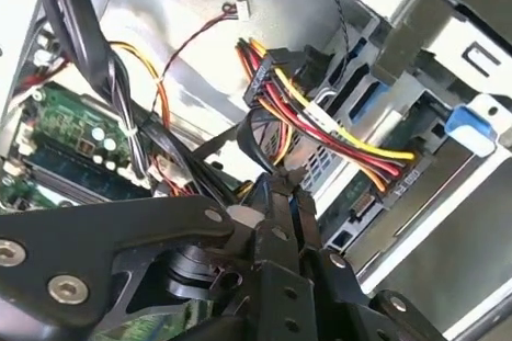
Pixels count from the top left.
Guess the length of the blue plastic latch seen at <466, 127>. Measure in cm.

1.8 centimetres

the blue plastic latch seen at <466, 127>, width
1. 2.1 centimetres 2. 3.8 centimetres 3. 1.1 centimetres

3. 1.1 centimetres

